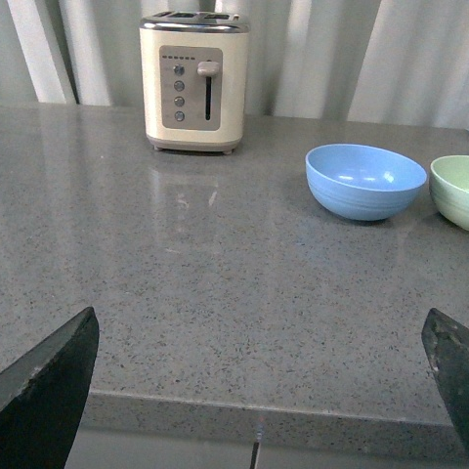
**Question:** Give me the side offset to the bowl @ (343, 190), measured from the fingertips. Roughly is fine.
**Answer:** 5 inches to the right

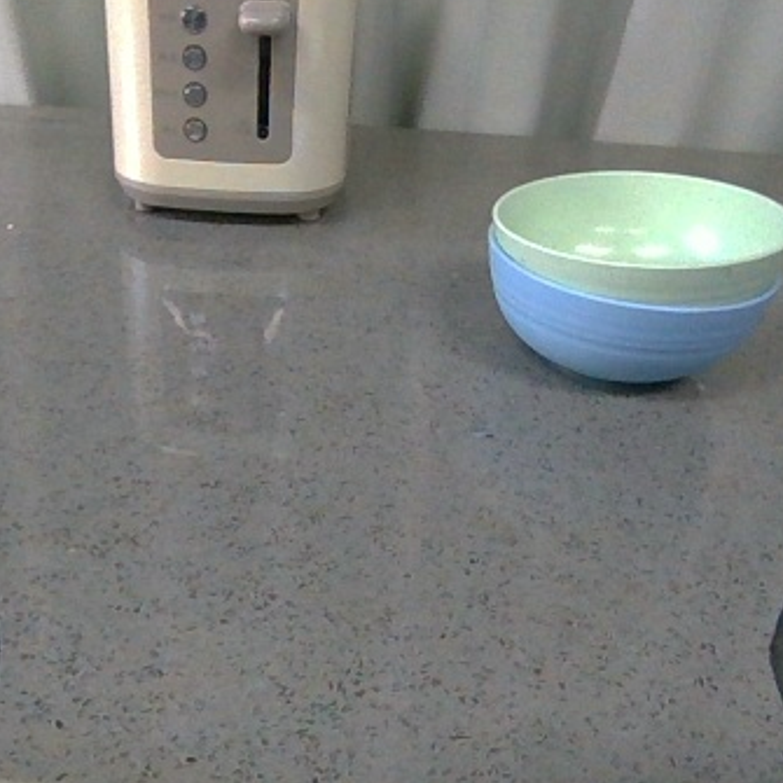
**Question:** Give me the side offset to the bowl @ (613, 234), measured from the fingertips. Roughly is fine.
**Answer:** 6 inches to the right

